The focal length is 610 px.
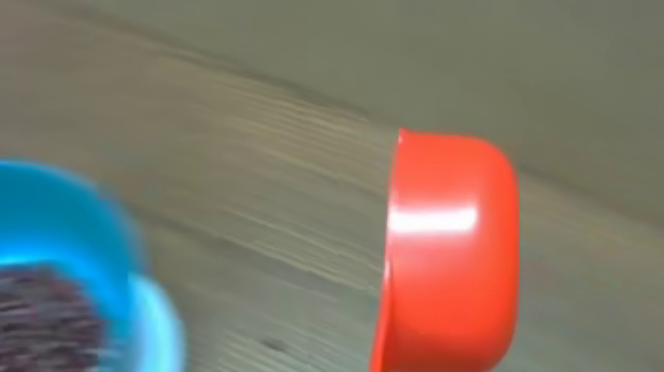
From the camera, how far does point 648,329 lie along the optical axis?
1.276 feet

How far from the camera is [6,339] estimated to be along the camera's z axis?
32.6cm

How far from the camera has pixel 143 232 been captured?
43.4 centimetres

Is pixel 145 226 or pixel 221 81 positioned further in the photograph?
pixel 221 81

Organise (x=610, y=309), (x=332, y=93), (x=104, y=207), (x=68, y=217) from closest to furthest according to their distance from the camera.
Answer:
(x=104, y=207) → (x=68, y=217) → (x=610, y=309) → (x=332, y=93)

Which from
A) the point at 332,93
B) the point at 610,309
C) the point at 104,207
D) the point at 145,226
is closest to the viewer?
the point at 104,207

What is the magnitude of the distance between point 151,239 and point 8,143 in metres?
0.145

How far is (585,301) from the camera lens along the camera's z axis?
40.2 centimetres

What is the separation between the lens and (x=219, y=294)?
1.325 ft

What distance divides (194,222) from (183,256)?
0.029m

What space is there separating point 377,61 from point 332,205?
0.373 ft

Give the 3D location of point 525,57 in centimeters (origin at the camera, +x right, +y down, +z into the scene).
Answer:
(12.9, -8.5, 40.1)

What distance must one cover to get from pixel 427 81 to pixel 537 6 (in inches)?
4.14

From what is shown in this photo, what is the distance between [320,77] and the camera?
0.508 metres

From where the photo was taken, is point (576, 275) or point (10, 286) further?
point (576, 275)

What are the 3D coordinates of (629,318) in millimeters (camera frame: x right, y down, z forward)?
(204, 91, 395)

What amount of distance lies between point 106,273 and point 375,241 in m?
0.176

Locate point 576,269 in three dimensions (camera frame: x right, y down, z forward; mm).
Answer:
(175, 60, 419)

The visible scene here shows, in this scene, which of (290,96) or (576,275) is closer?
(576,275)

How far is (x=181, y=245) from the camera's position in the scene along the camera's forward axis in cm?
42.7

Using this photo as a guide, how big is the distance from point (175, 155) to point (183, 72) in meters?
0.093

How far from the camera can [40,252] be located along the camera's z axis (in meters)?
0.363

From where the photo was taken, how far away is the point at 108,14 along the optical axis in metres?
0.577
